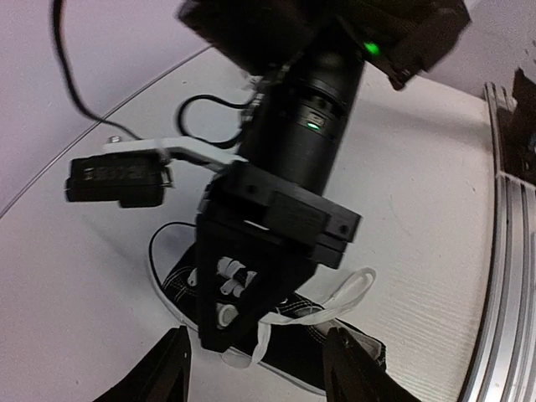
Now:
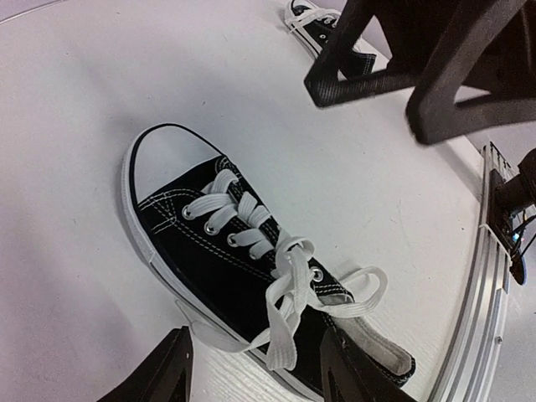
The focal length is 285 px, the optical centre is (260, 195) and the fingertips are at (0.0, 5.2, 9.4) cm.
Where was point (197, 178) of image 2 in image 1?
[191, 257]
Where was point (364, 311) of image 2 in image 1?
[336, 313]
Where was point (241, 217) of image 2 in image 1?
[221, 273]
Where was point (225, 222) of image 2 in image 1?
[213, 280]
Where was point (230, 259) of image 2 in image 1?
[227, 303]
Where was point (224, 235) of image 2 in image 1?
[217, 289]
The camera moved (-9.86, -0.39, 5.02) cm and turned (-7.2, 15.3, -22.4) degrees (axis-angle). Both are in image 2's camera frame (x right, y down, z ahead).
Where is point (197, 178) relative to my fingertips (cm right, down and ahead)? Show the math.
In image 1: (191, 257)
Lens distortion: small
With the camera's turn undone = (191, 257) rotated by (7.2, -15.3, 22.4) degrees = (92, 176)
Shift in x = 92 − 197 = -105 px
Pixels from centre = 92 − 260 = -168 px
Depth = (focal length × move right − pixels from centre × move ahead) / shift = (285 × (-9.86) − (-168) × 5.02) / (-105) = (-2810.1 − (-843.36)) / (-105) = -1966.74 / (-105) = 18.7 cm
Right of the camera = (x − centre x) × depth / focal length = (197 − 260) × 18.7 / 285 = -4.1 cm
Down from the camera = (y − centre y) × depth / focal length = (178 − 195) × 18.7 / 285 = -1.1 cm
Offset = (right, down, depth) − fingertips = (-4.1, -1.1, 18.7) − (0.0, 5.2, 9.4) = (-4.1, -6.3, 9.3) cm
Between the fingers? no
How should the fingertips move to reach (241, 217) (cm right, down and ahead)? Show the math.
In image 1: (221, 273)
Lens distortion: small
With the camera's turn undone = (221, 273) rotated by (7.2, -15.3, 22.4) degrees = (120, 204)
Shift in x = 120 − 241 = -121 px
Pixels from centre = 120 − 260 = -140 px
Depth = (focal length × move right − pixels from centre × move ahead) / shift = (285 × (-9.86) − (-140) × 5.02) / (-121) = (-2810.1 − (-702.8)) / (-121) = -2107.3 / (-121) = 17.4 cm
Right of the camera = (x − centre x) × depth / focal length = (241 − 260) × 17.4 / 285 = -1.2 cm
Down from the camera = (y − centre y) × depth / focal length = (217 − 195) × 17.4 / 285 = 1.3 cm
Offset = (right, down, depth) − fingertips = (-1.2, 1.3, 17.4) − (0.0, 5.2, 9.4) = (-1.2, -3.9, 8.0) cm
Between the fingers? no
